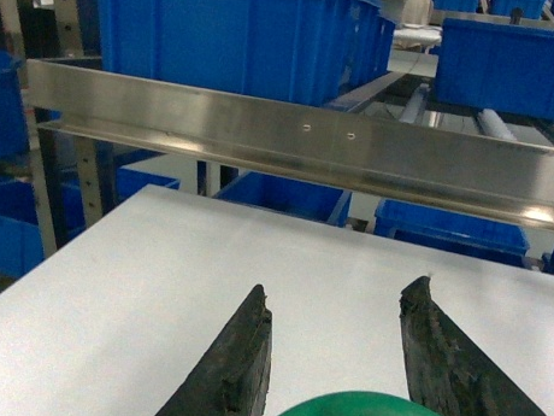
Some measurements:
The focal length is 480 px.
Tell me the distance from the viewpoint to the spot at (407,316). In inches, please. 3.7 in
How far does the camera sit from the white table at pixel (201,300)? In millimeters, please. 541 mm
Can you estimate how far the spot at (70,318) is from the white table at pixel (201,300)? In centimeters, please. 13.3 cm
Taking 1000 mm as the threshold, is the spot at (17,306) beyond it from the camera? Nope
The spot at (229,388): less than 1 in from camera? Nope
